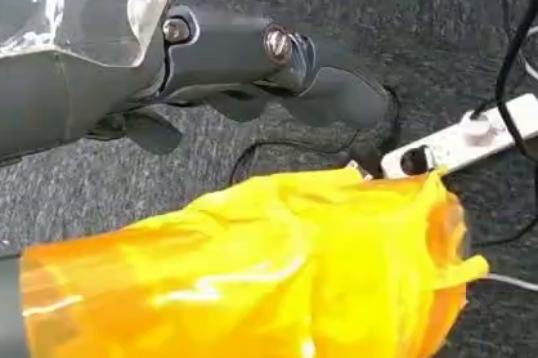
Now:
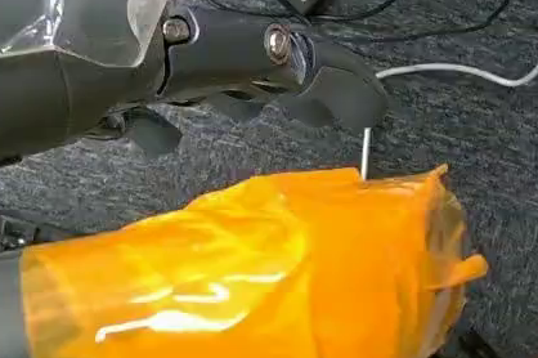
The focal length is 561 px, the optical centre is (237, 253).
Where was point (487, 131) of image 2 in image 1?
[525, 335]
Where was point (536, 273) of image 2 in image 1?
out of view
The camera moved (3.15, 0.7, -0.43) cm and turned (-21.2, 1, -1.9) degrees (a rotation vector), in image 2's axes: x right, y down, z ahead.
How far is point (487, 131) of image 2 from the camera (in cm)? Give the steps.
Same point in image 1: (525, 335)
Lens distortion: small
Without the rotation = (525, 335) rotated by (21.2, -1, 1.9) degrees = (517, 134)
Shift in x = 517 - 487 = 30 px
Pixels from centre = 517 - 237 = 280 px
Depth = (focal length · move right - pixels from centre · move ahead) / shift = (561 · 3.15 - 280 · (-0.43)) / 30 = (1767.15 - (-120.4)) / 30 = 1887.55 / 30 = 62.9 cm
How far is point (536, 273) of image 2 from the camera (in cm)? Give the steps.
Same point in image 1: out of view, so can't triangulate
Depth ≈ 65.1 cm
